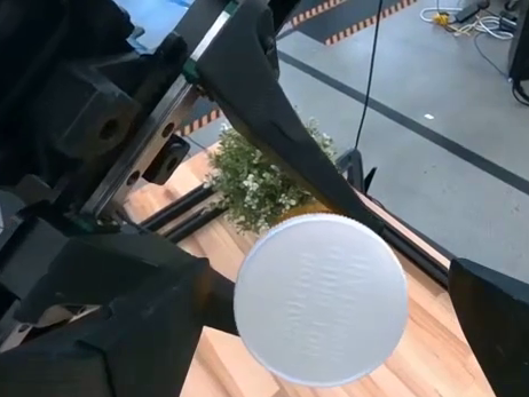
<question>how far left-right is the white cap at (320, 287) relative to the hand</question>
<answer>5mm left</answer>
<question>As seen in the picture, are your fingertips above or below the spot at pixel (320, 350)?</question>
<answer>Above</answer>
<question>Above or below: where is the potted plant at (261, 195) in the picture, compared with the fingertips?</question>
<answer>Above</answer>
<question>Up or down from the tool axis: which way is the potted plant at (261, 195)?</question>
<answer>Down</answer>
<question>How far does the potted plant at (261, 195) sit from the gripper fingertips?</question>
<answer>About 362mm</answer>
